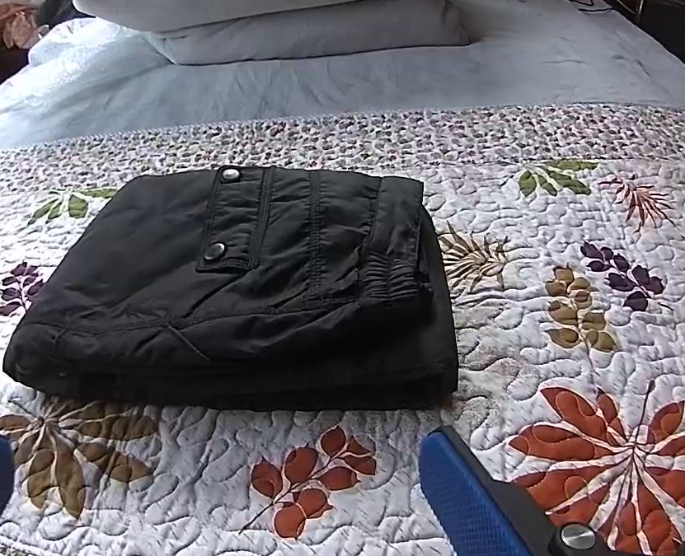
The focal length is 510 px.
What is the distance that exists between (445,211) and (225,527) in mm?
364

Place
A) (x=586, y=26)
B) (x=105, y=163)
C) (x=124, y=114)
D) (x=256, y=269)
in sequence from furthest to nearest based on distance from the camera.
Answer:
1. (x=586, y=26)
2. (x=124, y=114)
3. (x=105, y=163)
4. (x=256, y=269)

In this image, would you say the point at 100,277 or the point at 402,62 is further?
the point at 402,62

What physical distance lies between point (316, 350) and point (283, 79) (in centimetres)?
66.0

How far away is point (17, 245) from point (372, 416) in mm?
471

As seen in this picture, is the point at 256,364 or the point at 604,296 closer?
the point at 256,364

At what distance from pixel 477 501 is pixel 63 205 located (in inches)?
25.38

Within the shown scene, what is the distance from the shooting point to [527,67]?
0.786 m

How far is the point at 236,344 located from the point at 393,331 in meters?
0.099

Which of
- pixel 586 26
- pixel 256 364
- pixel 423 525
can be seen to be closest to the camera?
pixel 423 525

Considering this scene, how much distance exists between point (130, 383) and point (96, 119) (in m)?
0.666

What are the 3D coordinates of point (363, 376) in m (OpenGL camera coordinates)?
(0.015, -0.061, -0.314)

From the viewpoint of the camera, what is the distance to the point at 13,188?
634 mm

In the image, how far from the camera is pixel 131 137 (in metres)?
0.721

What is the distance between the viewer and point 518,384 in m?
0.338

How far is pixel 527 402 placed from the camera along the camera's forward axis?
1.070 feet

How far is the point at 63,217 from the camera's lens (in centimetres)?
56.2

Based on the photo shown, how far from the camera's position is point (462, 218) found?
49.4 centimetres

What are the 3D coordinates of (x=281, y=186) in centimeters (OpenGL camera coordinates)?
(-4.8, 7.5, -40.7)

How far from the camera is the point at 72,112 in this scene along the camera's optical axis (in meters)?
0.835

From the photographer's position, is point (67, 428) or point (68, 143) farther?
point (68, 143)

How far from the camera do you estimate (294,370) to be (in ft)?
1.038

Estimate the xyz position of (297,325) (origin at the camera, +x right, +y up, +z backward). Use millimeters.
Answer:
(-28, -30, -316)
